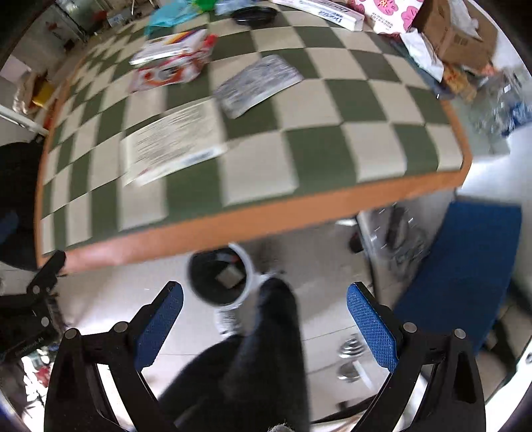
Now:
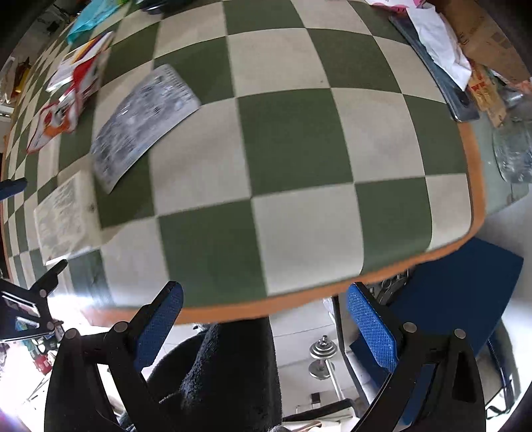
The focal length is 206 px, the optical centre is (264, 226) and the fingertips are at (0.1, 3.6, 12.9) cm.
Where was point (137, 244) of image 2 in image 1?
[265, 146]
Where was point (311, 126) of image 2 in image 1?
[363, 95]
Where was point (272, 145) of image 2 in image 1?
[346, 102]
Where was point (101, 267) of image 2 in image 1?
[220, 168]
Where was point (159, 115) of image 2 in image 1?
[280, 78]
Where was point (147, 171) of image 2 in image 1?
[269, 107]
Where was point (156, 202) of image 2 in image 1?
[281, 122]
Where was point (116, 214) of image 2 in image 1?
[245, 129]
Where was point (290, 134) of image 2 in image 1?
[354, 98]
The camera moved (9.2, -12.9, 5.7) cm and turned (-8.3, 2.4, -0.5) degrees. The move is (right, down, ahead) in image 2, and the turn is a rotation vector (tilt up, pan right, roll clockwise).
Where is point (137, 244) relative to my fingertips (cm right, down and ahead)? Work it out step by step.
Same point in image 1: (265, 146)
Lens distortion: large, but it mostly cancels out here
Corrected for the turn = (265, 146) rotated by (8.3, -2.4, 0.5) degrees = (257, 109)
Parallax in y = 109 - 244 = -135 px
Pixels from centre = 109 - 226 = -117 px
Depth = (focal length * move down - pixels from centre * move ahead) / parallax = (206 * (-12.9) - (-117) * 5.7) / (-135) = (-2657.4 - (-666.9)) / (-135) = -1990.5 / (-135) = 14.7 cm
Right of the camera ~ -10.5 cm
Down from the camera ~ 1.4 cm
From the fingertips = (right, down, depth) - fingertips = (-10.5, 1.4, 14.7) - (0.1, 3.6, 12.9) = (-10.6, -2.2, 1.8) cm
If I closed now, would that point be between the fingertips? no
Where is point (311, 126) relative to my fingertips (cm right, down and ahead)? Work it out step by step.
Same point in image 1: (363, 95)
Lens distortion: too large to triangulate
Depth ~ 12.4 cm
Right of the camera ~ 3.2 cm
Down from the camera ~ -6.8 cm
From the fingertips = (right, down, depth) - fingertips = (3.2, -6.8, 12.4) - (0.1, 3.6, 12.9) = (3.1, -10.4, -0.5) cm
If I closed now, would that point be between the fingertips? no
